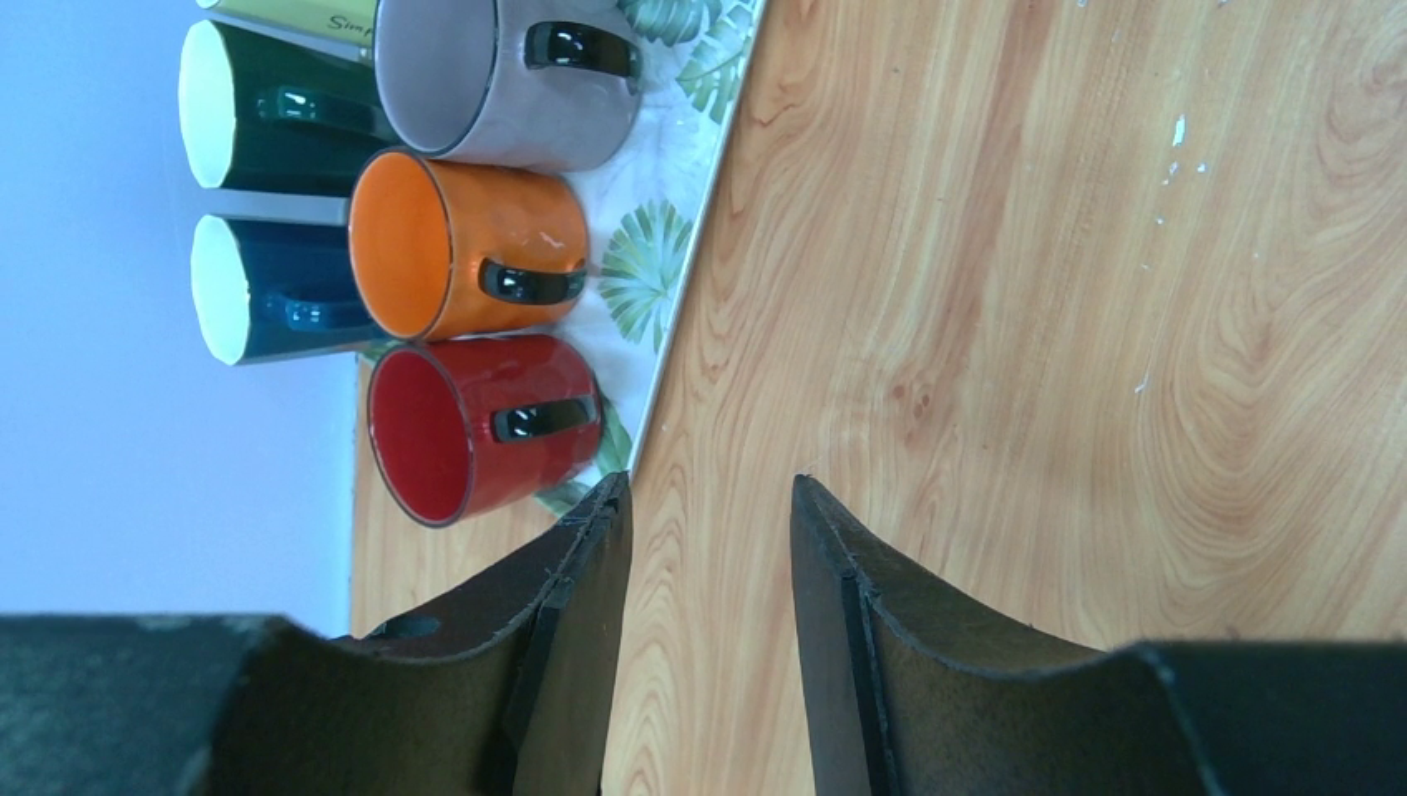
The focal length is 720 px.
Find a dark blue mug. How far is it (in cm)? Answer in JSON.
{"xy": [281, 310], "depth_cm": 37.4}
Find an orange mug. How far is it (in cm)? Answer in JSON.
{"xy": [467, 232], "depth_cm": 30.2}
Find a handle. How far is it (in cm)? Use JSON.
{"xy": [540, 289], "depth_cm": 31.5}
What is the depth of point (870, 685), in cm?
7.4
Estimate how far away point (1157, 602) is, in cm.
23.9
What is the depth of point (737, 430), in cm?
33.7
